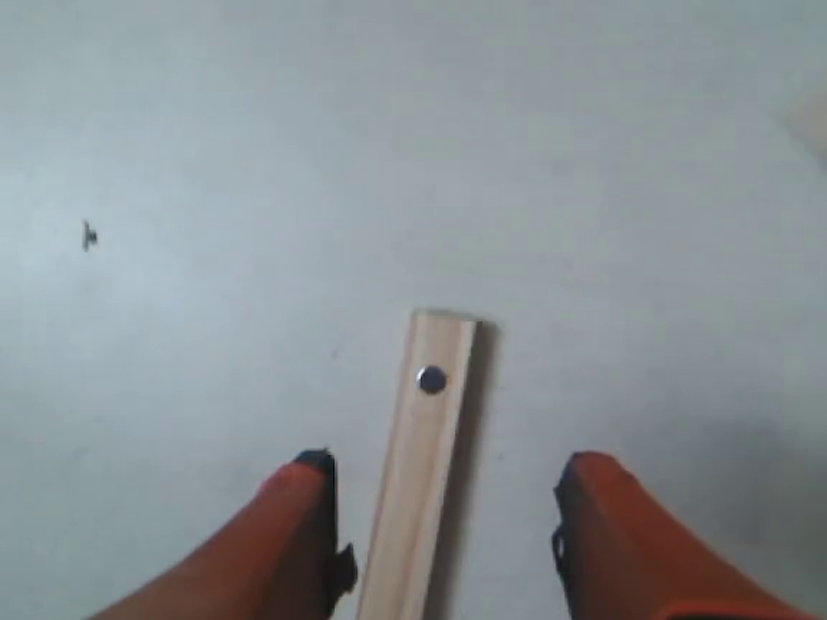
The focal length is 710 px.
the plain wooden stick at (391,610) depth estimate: 182mm
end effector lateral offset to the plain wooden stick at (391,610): left by 16mm
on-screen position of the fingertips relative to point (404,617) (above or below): above
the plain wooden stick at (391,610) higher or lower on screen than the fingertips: lower
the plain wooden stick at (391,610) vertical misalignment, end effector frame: down by 63mm
